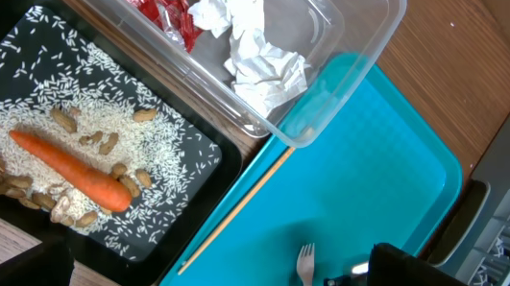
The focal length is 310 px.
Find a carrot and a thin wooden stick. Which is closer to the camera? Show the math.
Carrot: at (101, 187), depth ~ 30.7 cm
Thin wooden stick: at (280, 161), depth ~ 38.7 cm
Depths: 30.7 < 38.7
Closer to the camera: carrot
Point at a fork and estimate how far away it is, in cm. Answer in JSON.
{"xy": [306, 254], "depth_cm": 41.2}
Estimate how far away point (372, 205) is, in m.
0.44
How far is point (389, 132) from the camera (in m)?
0.43
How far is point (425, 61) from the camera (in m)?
0.44
